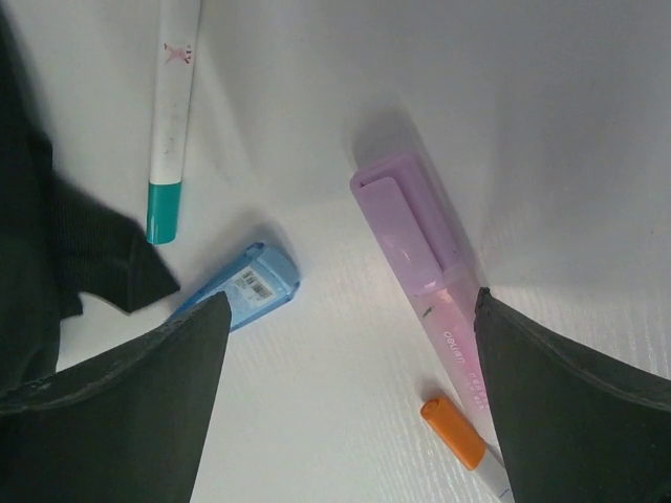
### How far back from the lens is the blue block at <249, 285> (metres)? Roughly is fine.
0.18 m

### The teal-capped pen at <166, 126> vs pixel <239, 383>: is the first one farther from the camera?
no

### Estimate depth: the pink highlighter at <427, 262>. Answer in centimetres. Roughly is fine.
15 cm

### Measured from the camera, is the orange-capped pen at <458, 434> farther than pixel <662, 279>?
yes

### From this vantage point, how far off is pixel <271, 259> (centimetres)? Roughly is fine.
18 cm

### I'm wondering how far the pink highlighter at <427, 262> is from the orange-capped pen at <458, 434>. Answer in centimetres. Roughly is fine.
8 cm

